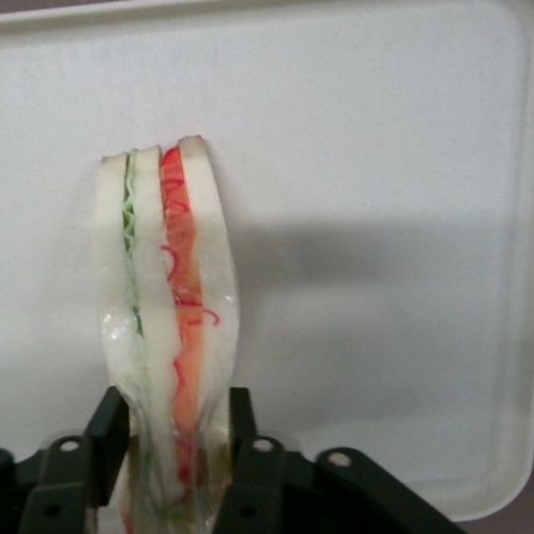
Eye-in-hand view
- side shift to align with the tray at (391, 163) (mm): right: 93
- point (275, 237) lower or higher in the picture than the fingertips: higher
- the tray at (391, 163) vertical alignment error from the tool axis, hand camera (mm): up: 93
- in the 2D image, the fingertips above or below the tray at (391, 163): below
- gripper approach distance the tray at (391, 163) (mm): 50
